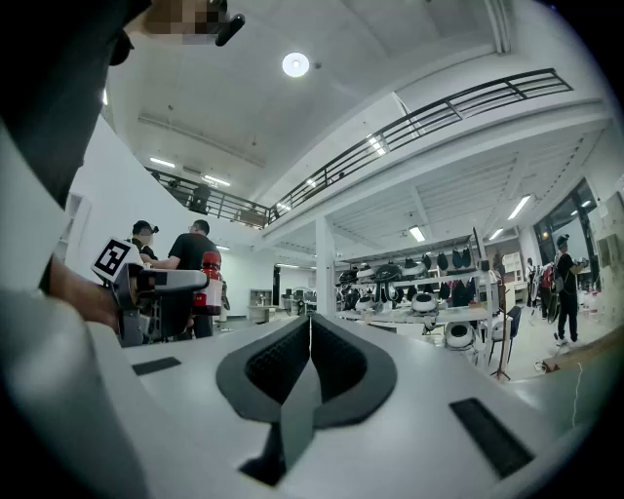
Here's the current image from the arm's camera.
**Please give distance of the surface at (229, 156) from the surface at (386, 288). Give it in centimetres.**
612

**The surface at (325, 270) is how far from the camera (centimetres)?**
224

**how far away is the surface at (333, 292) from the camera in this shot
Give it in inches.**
86

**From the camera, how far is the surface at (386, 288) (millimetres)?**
1564

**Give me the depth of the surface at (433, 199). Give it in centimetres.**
219

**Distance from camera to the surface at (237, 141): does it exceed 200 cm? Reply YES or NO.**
YES

